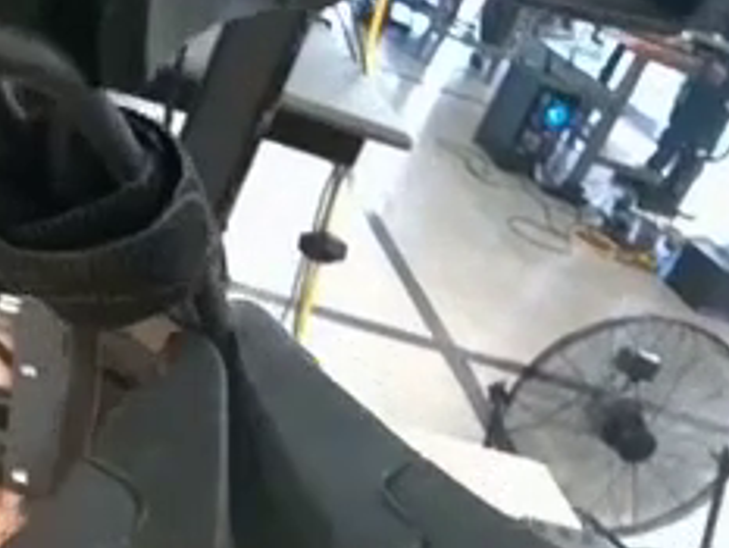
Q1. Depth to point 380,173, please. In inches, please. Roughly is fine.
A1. 175 in

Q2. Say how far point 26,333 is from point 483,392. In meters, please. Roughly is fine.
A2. 2.42 m

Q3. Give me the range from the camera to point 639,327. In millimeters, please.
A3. 2390 mm

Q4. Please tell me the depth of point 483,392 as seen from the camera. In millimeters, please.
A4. 3027 mm

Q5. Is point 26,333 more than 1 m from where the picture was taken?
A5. no

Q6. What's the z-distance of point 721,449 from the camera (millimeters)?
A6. 2469 mm

